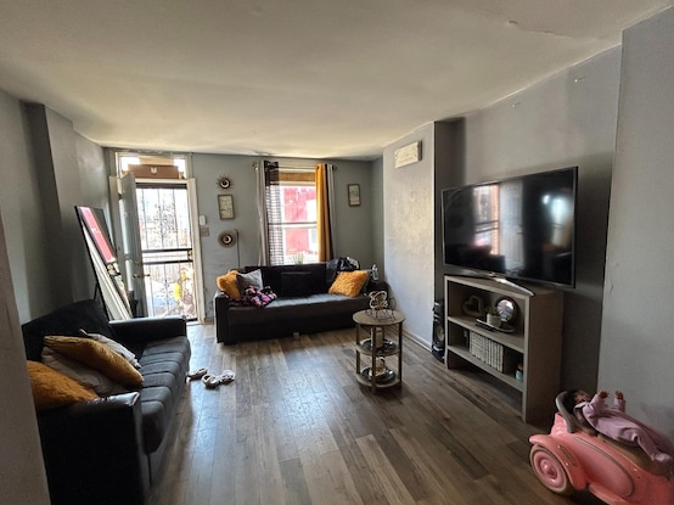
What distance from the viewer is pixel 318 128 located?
10.7ft

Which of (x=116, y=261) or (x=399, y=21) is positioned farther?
(x=116, y=261)

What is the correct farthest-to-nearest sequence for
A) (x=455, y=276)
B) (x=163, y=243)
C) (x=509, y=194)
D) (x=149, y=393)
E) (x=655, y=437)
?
(x=163, y=243) > (x=455, y=276) > (x=509, y=194) > (x=149, y=393) > (x=655, y=437)

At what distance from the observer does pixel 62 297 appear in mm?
2757

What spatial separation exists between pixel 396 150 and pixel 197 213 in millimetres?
2724

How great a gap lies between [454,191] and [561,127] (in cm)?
86

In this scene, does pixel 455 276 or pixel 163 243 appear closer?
pixel 455 276

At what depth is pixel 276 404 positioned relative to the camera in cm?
241

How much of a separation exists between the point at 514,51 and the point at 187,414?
3.08 meters

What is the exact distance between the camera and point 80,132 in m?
3.32

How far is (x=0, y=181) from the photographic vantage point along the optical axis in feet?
7.20

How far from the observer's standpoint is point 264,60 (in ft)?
6.15

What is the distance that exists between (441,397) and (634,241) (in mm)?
1584

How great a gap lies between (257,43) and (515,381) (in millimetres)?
2603

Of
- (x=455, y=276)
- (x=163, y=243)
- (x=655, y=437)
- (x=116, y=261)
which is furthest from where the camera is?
(x=163, y=243)

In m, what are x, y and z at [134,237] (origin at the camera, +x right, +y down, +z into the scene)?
(-2.15, -0.15, 3.61)

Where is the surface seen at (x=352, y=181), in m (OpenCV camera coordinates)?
(0.25, -1.09, 5.16)

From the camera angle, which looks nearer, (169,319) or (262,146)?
(169,319)

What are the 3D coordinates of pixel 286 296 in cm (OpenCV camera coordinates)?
(-64, 57, 425)

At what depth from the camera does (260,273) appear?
431 cm

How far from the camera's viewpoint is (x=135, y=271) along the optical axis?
3.80m

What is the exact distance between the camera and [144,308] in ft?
12.8

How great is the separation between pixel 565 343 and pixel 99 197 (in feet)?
15.5
